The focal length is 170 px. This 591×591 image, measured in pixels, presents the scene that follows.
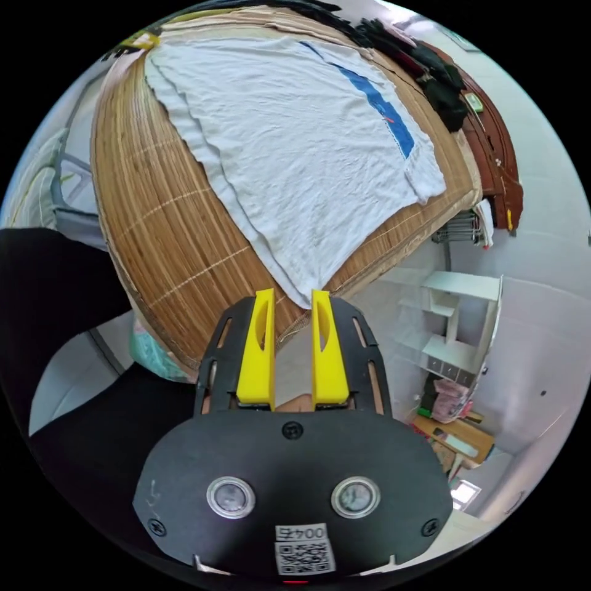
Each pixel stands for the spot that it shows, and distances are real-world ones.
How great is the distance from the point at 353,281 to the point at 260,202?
9.46 inches

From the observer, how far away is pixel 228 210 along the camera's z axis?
7.92 inches

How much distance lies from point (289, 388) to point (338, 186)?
4.128ft

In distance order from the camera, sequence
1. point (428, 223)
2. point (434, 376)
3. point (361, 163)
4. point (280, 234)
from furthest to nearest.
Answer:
1. point (434, 376)
2. point (428, 223)
3. point (361, 163)
4. point (280, 234)

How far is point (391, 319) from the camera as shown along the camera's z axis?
1613 millimetres

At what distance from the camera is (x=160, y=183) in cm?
14.3

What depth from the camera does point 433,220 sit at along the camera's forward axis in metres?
0.512

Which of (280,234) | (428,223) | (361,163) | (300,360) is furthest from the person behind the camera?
(300,360)

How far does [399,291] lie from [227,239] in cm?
182.3

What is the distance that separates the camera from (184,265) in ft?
0.597

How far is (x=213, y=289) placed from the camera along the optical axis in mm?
208

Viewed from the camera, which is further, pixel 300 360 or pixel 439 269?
pixel 439 269

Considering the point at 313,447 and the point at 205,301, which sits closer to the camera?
the point at 313,447

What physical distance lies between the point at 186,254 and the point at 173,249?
0.062ft

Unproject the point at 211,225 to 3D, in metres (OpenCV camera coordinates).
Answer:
(-0.109, -0.096, 0.192)

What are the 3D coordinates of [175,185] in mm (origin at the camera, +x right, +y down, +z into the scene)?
(-151, -143, 153)

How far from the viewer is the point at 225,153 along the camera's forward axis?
0.176 metres

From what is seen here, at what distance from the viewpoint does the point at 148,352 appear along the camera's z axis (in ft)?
0.845

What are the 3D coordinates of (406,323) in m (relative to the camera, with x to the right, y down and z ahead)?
(1.322, 0.279, 1.805)

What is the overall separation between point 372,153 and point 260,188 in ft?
1.053

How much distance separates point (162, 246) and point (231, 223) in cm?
9.4

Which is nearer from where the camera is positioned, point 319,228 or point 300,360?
point 319,228

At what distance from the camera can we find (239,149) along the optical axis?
0.615 feet
